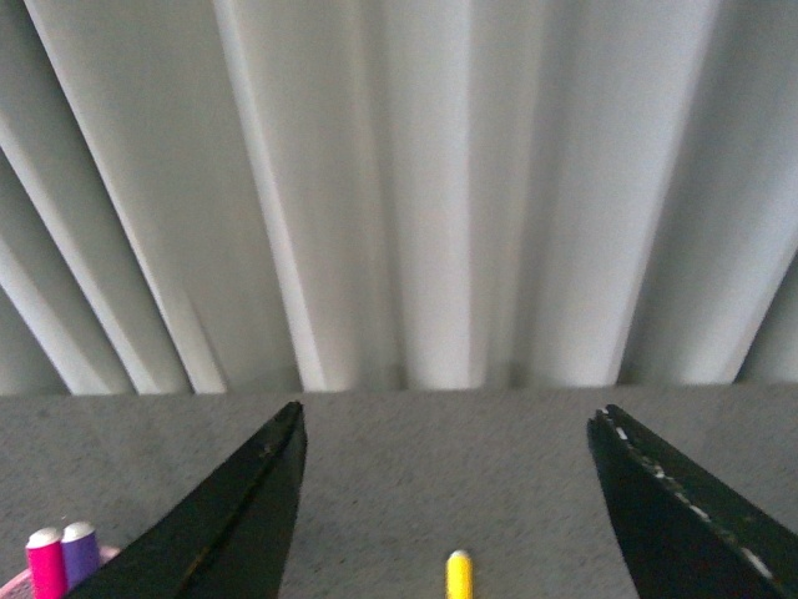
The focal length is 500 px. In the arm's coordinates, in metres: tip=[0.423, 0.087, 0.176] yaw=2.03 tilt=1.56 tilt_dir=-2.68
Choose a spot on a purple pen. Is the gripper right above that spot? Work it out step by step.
Purple pen: pixel (79, 543)
Spot straight below the gripper: below the picture
Error right in the picture ~ -0.200 m
Error up in the picture ~ 0.090 m
Picture right, in the arm's axes = (cos(yaw), sin(yaw)) = (cos(2.03), sin(2.03)) = (-0.443, 0.896)
Picture up, in the arm's axes = (-sin(yaw), cos(yaw)) = (-0.896, -0.443)
Move = error right * picture right + error up * picture up = -0.200 * (-0.443, 0.896) + 0.090 * (-0.896, -0.443) = (0.008, -0.219) m
Target = tip + move = (0.423, 0.087) + (0.008, -0.219) = (0.431, -0.132) m
Length of the move = sqrt(0.008**2 + (-0.219)**2) = 0.219 m
Lined up (within 0.02 m)? 0.219 >= 0.02, so no
